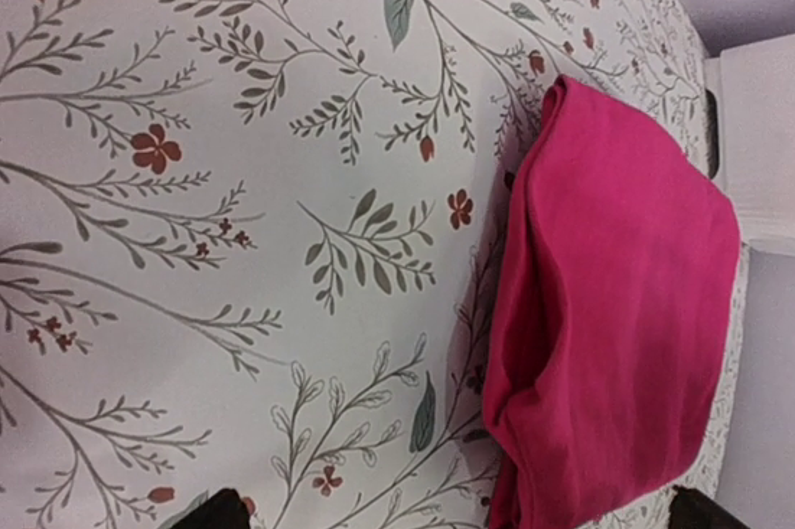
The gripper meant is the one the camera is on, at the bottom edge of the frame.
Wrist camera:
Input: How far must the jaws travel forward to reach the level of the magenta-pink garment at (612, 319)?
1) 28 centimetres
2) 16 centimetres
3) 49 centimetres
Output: 2)
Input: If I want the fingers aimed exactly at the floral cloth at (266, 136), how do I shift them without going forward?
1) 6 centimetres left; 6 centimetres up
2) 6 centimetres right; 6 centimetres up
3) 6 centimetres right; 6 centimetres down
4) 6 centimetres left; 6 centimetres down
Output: 1)
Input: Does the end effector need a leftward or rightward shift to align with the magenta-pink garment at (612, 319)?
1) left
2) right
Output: 2)
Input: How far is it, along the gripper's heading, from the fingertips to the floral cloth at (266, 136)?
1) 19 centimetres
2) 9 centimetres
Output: 2)
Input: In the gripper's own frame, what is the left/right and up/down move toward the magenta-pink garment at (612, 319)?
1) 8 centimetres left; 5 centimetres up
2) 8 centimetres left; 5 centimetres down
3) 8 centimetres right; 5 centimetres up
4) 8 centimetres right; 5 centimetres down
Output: 4)
